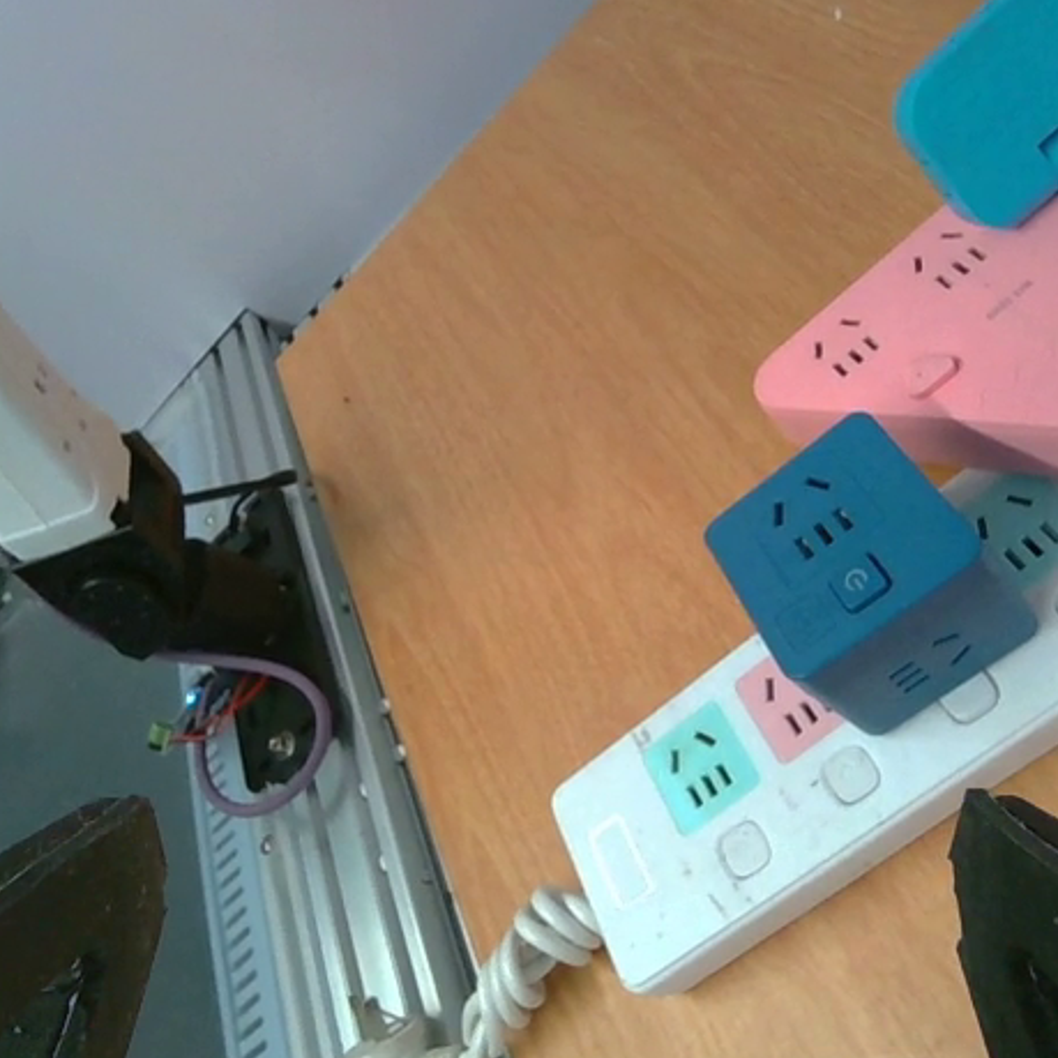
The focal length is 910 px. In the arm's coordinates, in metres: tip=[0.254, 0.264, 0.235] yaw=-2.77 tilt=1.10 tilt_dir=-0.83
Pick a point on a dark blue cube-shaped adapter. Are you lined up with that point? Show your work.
Dark blue cube-shaped adapter: at (874, 600)
Where the gripper would land if it went straight down: (1022, 974)
Offset right in the image ~ 0.003 m
Offset up in the image ~ 0.079 m
Image right, in the arm's axes = (cos(yaw), sin(yaw)) = (cos(-2.77), sin(-2.77)) = (-0.932, -0.363)
Image up, in the arm's axes = (-sin(yaw), cos(yaw)) = (0.363, -0.932)
Move = offset right * image right + offset up * image up = 0.003 * (-0.932, -0.363) + 0.079 * (0.363, -0.932) = (0.026, -0.075) m
New position = tip + move = (0.254, 0.264) + (0.026, -0.075) = (0.280, 0.189) m
Distance to move = sqrt(0.026**2 + (-0.075)**2) = 0.079 m
Lined up (within 0.02 m)? 0.079 >= 0.02, so no
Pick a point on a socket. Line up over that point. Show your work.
Socket: at (994, 346)
Where the gripper would land if it went straight down: (1022, 974)
Offset right in the image ~ 0.046 m, ignoring height (the point only appears left of the landing spot because of the viewpoint)
Offset up in the image ~ 0.161 m
Image right, in the arm's axes = (cos(yaw), sin(yaw)) = (cos(-2.77), sin(-2.77)) = (-0.932, -0.363)
Image up, in the arm's axes = (-sin(yaw), cos(yaw)) = (0.363, -0.932)
Move = offset right * image right + offset up * image up = 0.046 * (-0.932, -0.363) + 0.161 * (0.363, -0.932) = (0.016, -0.167) m
New position = tip + move = (0.254, 0.264) + (0.016, -0.167) = (0.270, 0.097) m
Distance to move = sqrt(0.016**2 + (-0.167)**2) = 0.168 m
Lined up before moving (within 0.02 m)? 0.168 >= 0.02, so no
